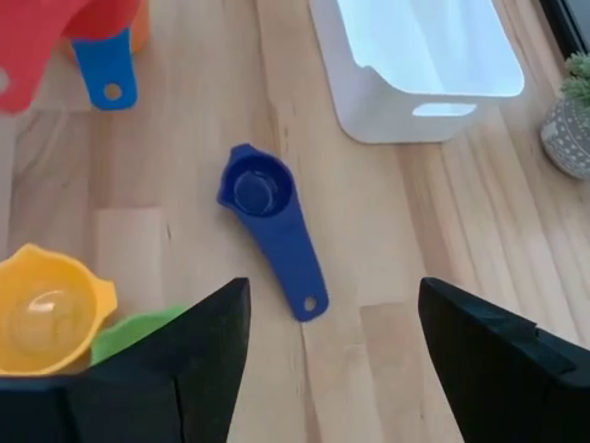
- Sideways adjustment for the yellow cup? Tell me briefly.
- Estimate: 7.1 inches left.
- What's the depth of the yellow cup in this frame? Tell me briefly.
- Maybe 9.0 inches.
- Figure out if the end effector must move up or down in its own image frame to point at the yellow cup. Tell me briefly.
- Down, as the camera sees it.
